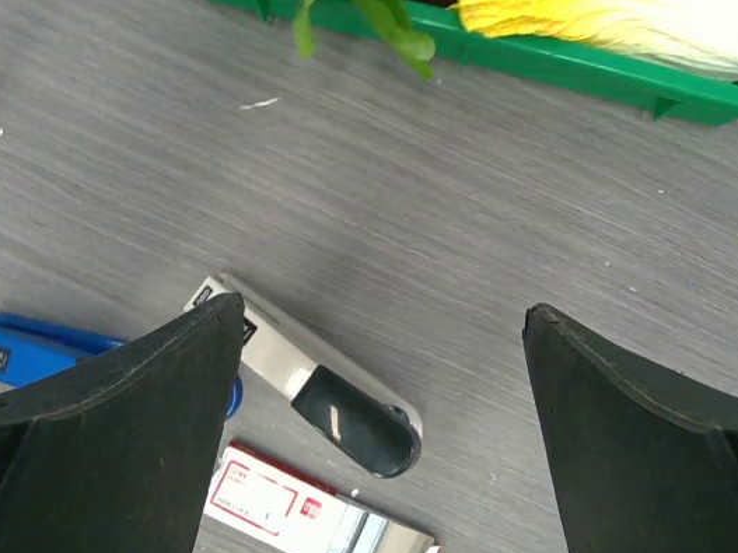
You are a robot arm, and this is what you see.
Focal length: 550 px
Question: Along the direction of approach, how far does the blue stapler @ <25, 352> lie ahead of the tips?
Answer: About 5.2 centimetres, forward only.

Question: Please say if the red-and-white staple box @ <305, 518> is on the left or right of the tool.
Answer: From what I can see, left.

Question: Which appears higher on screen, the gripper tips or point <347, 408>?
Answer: In the image, the gripper tips appear higher than point <347, 408>.

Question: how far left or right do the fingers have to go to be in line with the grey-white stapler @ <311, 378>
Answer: It comes to 3.7 centimetres to the left.

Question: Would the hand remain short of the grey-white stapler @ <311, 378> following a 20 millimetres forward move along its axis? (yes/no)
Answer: Yes

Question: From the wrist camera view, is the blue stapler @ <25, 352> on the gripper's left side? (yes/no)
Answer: Yes

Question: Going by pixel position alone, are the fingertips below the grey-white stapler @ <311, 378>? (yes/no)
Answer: No.

